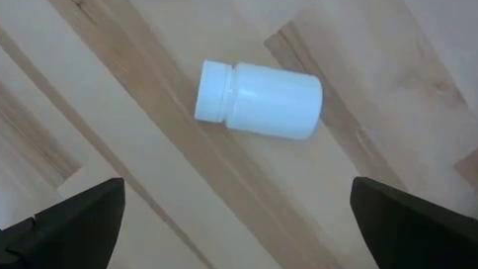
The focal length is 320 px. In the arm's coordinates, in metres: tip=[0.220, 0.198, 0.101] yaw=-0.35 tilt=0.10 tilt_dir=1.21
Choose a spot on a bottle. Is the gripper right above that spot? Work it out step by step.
Bottle: pixel (254, 97)
Spot straight below the gripper: (226, 129)
Error right in the picture ≈ 0.014 m
Error up in the picture ≈ 0.020 m
Picture right, in the arm's axes = (cos(yaw), sin(yaw)) = (cos(-0.35), sin(-0.35)) = (0.939, -0.343)
Picture up, in the arm's axes = (-sin(yaw), cos(yaw)) = (0.343, 0.939)
Move = error right × picture right + error up × picture up = 0.014 × (0.939, -0.343) + 0.020 × (0.343, 0.939) = (0.020, 0.014) m
Target = tip + move = (0.220, 0.198) + (0.020, 0.014) = (0.240, 0.212) m
Length of the move = √(0.020² + 0.014²) = 0.024 m
Lined up (within 0.02 m)? 0.024 ≥ 0.02, so no
